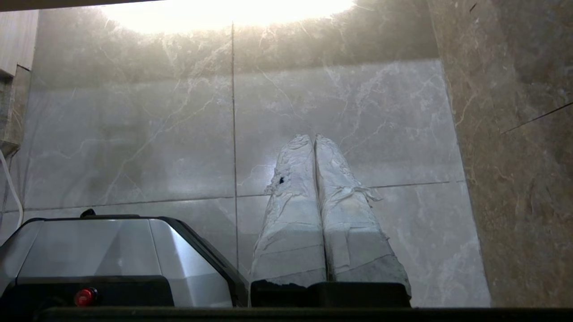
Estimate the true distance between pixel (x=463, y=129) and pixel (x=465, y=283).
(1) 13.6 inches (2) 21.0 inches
(1)

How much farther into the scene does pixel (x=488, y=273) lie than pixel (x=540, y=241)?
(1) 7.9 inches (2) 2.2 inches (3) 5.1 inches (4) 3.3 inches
(3)

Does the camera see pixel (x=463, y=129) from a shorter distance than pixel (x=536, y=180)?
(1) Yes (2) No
(2)

